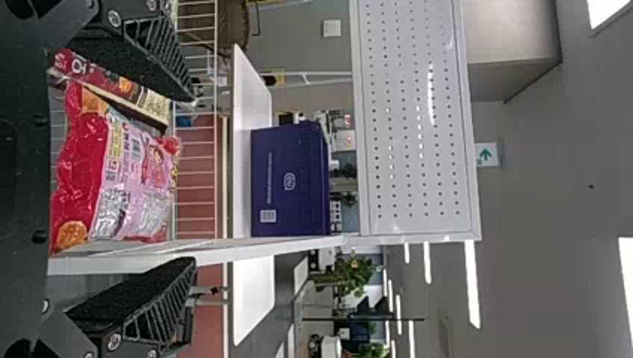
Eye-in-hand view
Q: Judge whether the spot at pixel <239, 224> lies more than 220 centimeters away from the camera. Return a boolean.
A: false
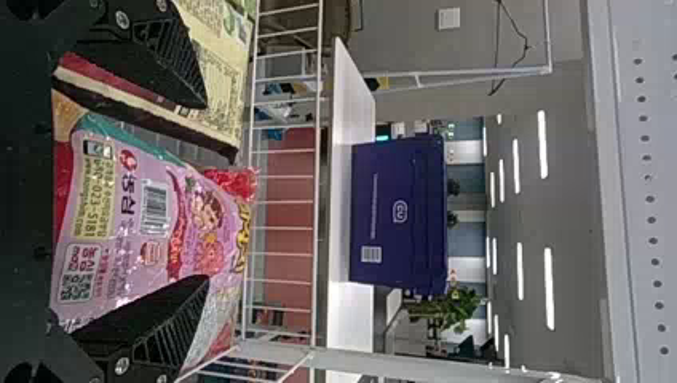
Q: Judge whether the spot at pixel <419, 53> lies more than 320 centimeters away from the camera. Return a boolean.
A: false
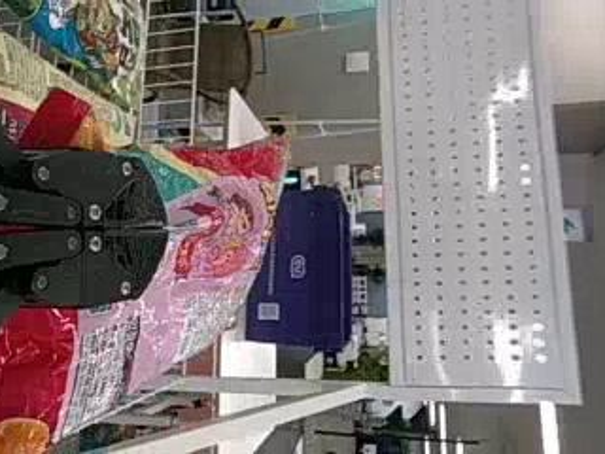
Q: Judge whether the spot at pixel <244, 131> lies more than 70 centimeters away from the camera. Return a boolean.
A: true
